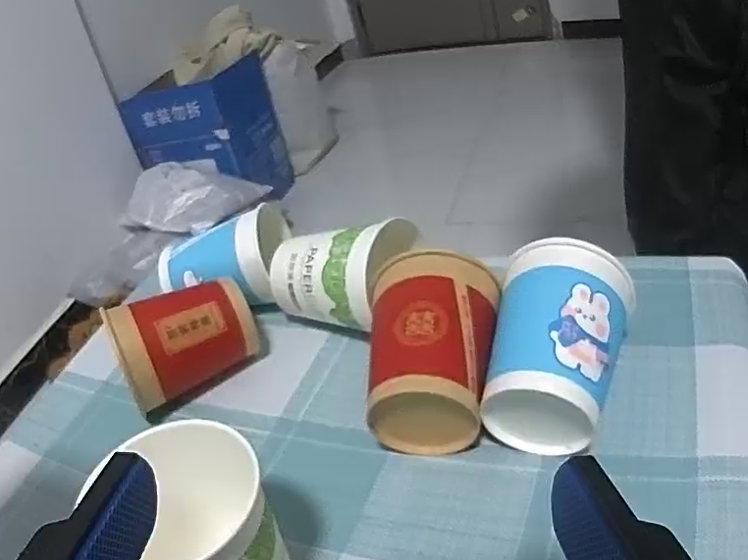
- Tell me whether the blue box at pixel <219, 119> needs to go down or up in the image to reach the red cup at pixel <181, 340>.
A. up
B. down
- B. down
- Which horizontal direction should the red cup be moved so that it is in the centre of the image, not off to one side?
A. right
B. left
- A. right
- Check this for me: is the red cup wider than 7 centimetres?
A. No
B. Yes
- A. No
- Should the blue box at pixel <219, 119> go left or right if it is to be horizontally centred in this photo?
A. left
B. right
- B. right
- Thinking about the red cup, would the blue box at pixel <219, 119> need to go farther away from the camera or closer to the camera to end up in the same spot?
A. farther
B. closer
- B. closer
